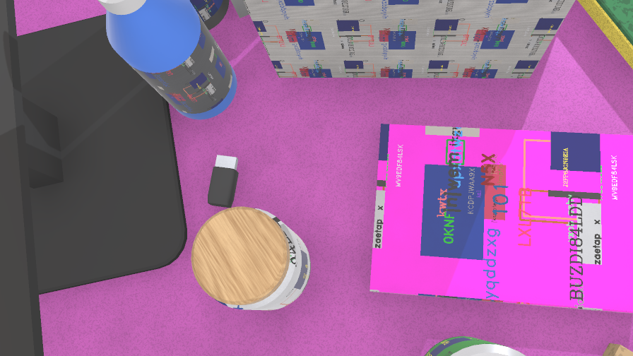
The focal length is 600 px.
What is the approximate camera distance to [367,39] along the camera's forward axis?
405 mm

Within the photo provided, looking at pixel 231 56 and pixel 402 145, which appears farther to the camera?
pixel 231 56

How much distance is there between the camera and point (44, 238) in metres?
0.464

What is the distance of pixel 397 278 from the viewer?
1.382 feet

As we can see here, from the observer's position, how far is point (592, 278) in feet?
1.332

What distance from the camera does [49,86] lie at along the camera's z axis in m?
0.493

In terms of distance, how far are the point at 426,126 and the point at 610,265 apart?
15.7 cm

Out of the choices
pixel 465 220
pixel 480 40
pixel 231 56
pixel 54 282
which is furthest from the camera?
pixel 231 56

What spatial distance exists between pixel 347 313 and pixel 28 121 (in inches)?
10.75

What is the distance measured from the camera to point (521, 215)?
1.381ft

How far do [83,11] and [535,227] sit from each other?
40.8 cm

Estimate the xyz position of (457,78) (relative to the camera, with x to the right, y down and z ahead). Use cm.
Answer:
(10.9, -7.7, 46.3)

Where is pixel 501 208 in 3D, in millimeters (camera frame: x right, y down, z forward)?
(131, 21, 424)

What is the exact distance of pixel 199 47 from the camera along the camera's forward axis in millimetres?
394

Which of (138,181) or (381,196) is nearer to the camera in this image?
(381,196)

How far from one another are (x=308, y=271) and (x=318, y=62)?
0.155 metres

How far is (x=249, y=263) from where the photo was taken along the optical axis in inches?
13.85
